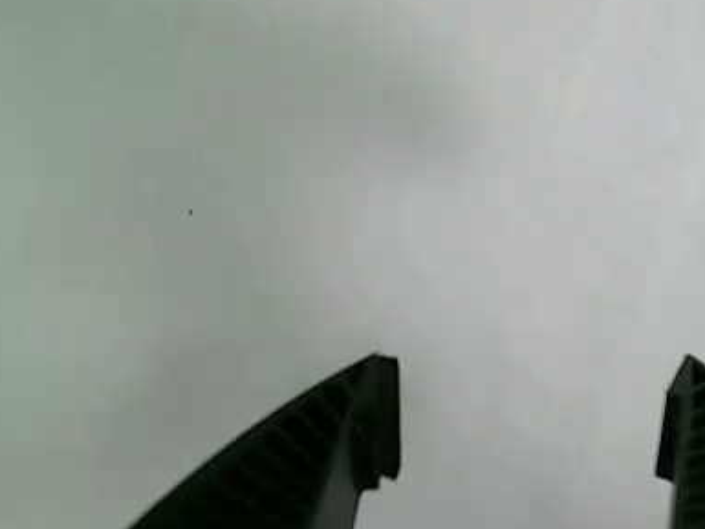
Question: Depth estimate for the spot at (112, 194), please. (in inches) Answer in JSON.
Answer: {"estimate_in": 8.6}

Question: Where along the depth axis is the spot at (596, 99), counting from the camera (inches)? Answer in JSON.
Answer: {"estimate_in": 7.0}

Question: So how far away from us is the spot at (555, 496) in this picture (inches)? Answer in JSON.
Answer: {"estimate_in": 7.8}

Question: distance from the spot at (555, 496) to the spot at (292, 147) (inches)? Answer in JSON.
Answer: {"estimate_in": 4.2}

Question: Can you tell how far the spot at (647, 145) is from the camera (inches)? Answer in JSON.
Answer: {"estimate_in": 7.0}

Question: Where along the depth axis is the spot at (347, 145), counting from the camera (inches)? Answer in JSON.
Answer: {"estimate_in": 7.8}

